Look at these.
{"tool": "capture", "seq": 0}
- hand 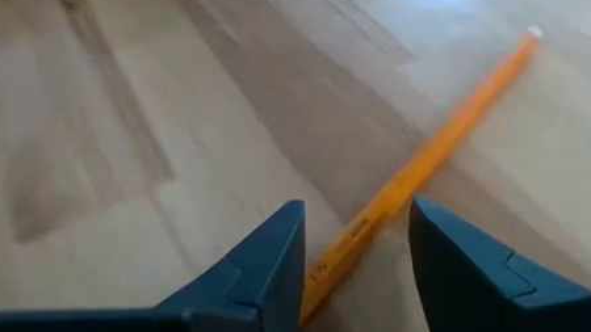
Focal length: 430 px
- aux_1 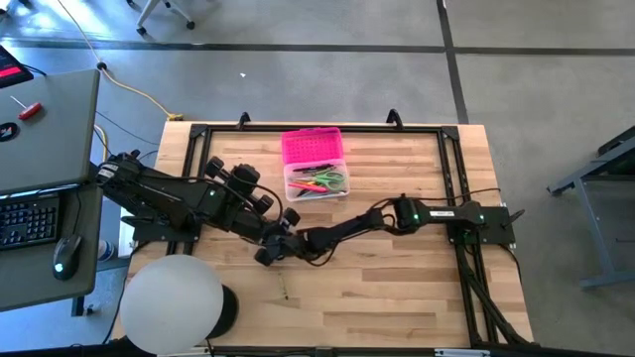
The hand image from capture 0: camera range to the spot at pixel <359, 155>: 13 cm
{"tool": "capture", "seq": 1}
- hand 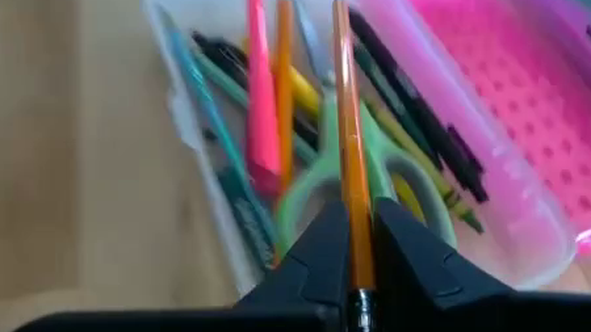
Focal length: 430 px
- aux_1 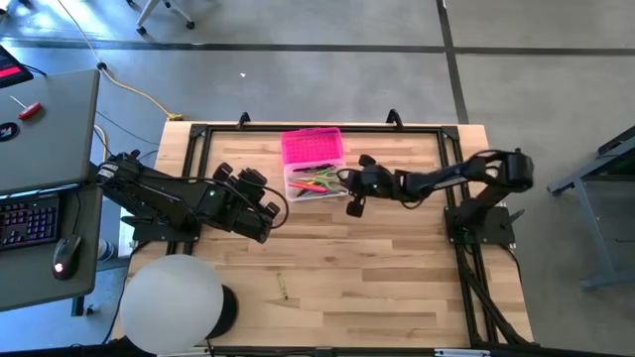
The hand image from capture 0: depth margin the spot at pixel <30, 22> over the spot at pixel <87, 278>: 7 cm
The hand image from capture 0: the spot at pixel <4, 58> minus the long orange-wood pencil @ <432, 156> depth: 3 cm
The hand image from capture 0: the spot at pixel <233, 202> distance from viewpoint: 12 cm
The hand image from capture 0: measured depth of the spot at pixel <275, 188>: 12 cm
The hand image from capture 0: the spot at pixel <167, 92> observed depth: 15 cm
